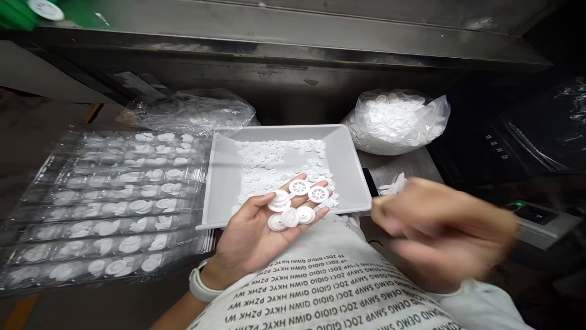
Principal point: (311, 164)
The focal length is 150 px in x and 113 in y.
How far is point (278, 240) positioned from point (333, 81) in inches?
24.24

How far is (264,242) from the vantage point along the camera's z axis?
0.168 metres

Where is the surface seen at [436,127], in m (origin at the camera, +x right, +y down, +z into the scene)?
(0.356, -0.140, 0.419)

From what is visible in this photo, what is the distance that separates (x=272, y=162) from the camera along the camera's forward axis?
0.551 meters

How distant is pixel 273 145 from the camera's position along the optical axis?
579 millimetres

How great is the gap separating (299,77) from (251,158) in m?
0.392

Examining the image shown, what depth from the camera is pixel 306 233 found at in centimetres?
23.2

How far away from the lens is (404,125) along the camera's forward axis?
399mm

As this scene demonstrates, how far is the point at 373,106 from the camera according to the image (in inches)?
17.44

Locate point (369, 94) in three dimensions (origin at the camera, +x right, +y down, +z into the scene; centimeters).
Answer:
(18.0, -29.1, 45.8)

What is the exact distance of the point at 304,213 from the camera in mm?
181

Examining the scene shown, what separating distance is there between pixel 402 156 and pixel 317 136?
39.8 cm

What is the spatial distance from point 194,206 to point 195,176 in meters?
0.111

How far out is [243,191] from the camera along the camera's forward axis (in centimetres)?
49.4

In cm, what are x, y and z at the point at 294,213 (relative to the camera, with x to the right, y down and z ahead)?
(-2.1, 7.8, 17.6)

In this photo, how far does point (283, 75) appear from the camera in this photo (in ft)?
1.474

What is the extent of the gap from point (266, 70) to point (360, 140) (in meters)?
0.412

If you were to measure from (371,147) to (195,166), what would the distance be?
0.562 meters
